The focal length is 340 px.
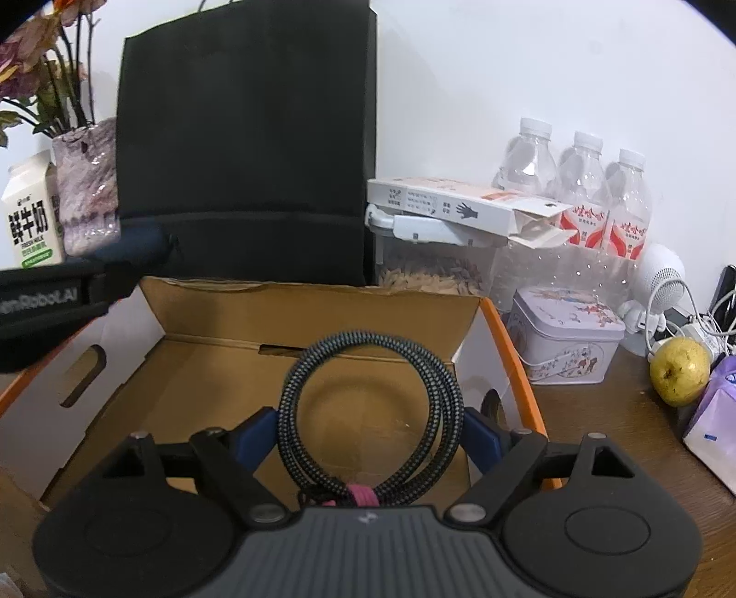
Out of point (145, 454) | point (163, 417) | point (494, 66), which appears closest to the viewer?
point (145, 454)

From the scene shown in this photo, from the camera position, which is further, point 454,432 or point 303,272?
point 303,272

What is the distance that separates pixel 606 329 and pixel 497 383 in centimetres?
14.0

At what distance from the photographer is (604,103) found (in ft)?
0.806

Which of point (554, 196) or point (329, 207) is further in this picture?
point (554, 196)

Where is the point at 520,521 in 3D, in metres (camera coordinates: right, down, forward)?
(0.028, 0.034, 0.051)

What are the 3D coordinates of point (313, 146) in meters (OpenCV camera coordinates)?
(-0.040, -0.136, 0.222)

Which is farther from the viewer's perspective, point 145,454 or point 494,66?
point 494,66

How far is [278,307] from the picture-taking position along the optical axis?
28.4 cm

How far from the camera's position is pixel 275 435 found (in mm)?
124

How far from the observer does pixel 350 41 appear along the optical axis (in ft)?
0.567

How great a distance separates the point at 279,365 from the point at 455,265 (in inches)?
6.80

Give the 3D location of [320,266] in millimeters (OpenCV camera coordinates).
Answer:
(-39, -53, 272)

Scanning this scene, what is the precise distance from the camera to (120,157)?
0.234m

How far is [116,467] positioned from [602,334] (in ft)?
1.088

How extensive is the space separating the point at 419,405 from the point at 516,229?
0.484ft

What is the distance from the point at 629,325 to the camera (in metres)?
0.333

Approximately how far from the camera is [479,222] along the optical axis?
0.725 feet

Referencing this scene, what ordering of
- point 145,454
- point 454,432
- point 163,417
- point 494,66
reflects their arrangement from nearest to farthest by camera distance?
point 145,454
point 454,432
point 163,417
point 494,66

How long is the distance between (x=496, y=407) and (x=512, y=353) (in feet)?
0.113

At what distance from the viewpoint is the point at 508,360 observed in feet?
0.642

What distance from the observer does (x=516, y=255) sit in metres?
0.305

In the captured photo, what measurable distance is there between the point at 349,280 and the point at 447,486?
0.172 m
